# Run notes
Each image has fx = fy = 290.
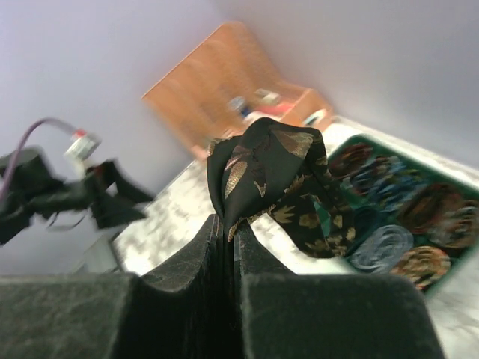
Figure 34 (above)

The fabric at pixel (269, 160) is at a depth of 14.7 centimetres.
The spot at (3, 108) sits 69.1 centimetres from the camera.
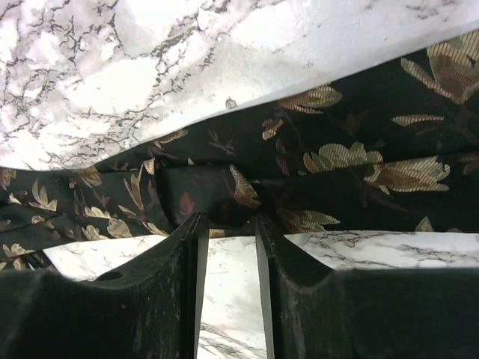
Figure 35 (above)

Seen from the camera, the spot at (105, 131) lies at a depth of 18.6 centimetres.
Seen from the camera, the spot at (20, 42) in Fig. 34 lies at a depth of 65.4 centimetres.
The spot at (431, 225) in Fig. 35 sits 12.1 centimetres from the camera.
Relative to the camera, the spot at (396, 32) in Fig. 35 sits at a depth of 9.9 centimetres.
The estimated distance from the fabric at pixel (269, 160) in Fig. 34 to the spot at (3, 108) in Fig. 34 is 81.2 centimetres.
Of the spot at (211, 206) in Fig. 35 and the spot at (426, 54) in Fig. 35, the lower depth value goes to the spot at (426, 54) in Fig. 35.
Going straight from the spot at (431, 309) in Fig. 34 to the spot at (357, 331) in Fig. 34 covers 56.9 centimetres.
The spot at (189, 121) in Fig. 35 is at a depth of 15.4 centimetres.
